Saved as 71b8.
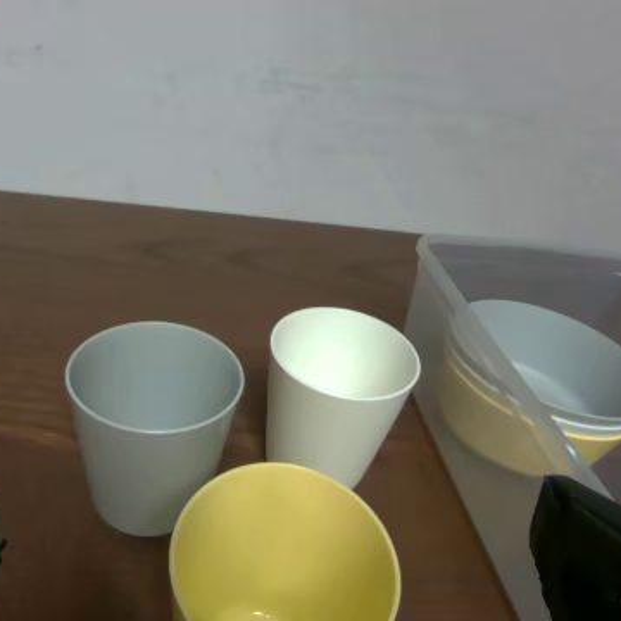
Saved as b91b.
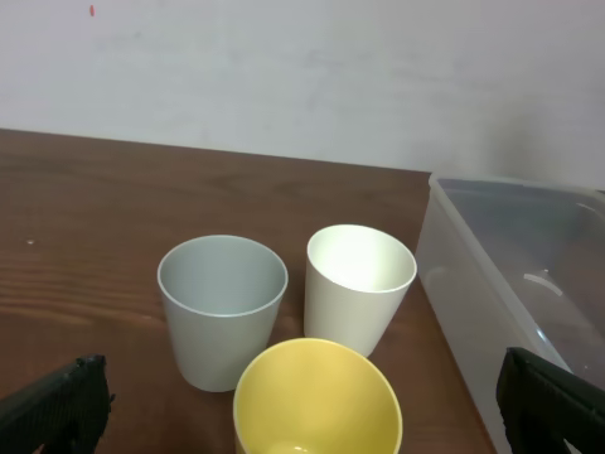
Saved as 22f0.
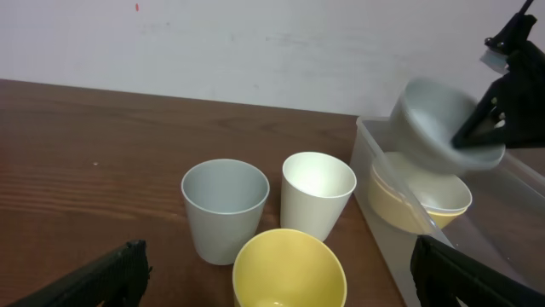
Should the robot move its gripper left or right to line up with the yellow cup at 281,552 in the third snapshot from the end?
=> right
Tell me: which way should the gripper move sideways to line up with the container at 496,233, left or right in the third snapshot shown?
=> right
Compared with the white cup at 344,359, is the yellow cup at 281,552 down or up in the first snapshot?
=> down
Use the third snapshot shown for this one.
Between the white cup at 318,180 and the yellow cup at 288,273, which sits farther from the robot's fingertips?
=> the white cup
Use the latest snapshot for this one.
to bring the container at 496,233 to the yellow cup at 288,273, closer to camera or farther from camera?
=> closer
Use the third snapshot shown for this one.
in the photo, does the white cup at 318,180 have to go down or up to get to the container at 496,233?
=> down
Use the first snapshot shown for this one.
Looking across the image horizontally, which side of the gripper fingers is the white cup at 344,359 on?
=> right
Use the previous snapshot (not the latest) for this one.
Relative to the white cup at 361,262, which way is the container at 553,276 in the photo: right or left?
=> right
